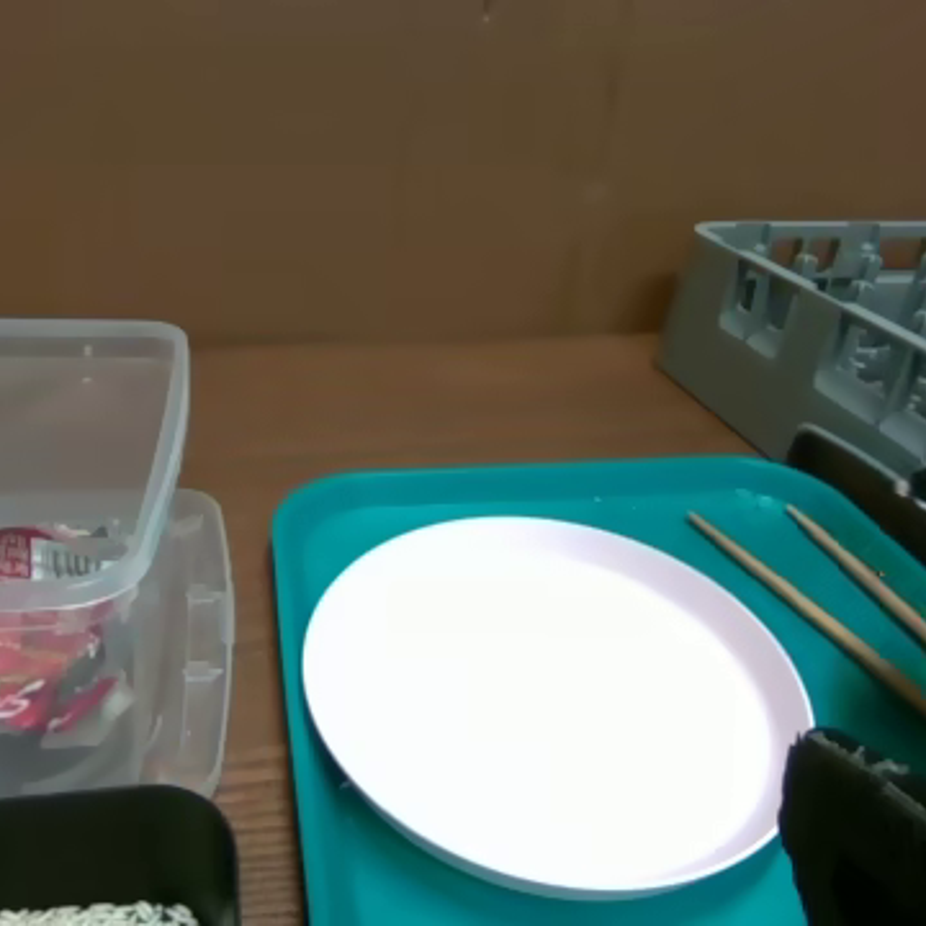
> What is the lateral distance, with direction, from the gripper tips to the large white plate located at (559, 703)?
Roughly 6.5cm to the right for the large white plate located at (559, 703).
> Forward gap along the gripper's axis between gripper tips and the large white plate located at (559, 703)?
17.5cm.
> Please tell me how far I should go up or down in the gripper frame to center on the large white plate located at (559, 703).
In the gripper's own frame, the vertical correction needed to align with the large white plate located at (559, 703) is 14.9cm down.
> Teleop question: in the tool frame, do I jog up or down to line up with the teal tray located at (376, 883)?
To aim directly at the teal tray located at (376, 883), the end effector must shift, in its own frame, down.
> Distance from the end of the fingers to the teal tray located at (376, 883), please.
roughly 18.6cm
